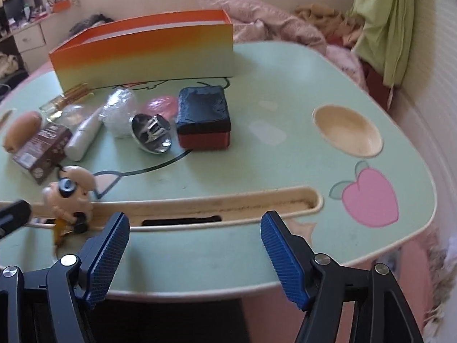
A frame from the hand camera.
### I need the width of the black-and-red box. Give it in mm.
38

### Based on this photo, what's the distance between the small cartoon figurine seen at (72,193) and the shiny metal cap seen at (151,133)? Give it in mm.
73

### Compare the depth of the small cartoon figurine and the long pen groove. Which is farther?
long pen groove

